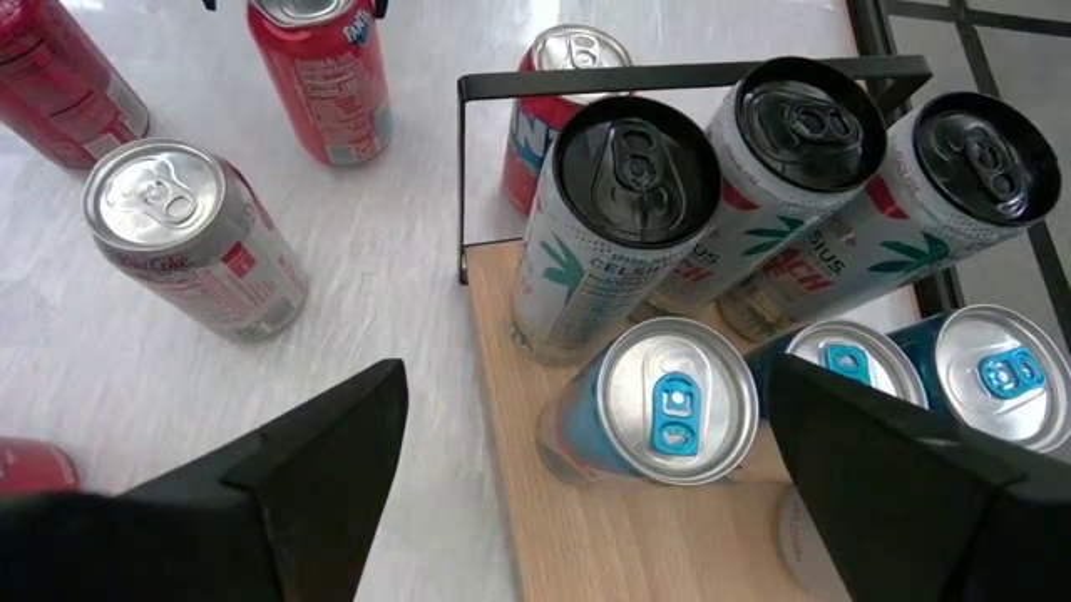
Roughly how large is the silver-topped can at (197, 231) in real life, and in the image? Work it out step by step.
Real size ≈ 12.2 cm
Edge pixels: (97, 166), (303, 301)
Apparent size = √((303 - 97)² + (301 - 166)²) = 246 px
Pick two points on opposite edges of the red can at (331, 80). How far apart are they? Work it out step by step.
Real size ≈ 6.1 cm
Edge pixels: (274, 83), (385, 79)
Apparent size = √((385 - 274)² + (83 - 79)²) = 111 px
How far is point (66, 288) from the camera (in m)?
0.33
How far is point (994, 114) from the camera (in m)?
0.20
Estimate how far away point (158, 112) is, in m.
0.37
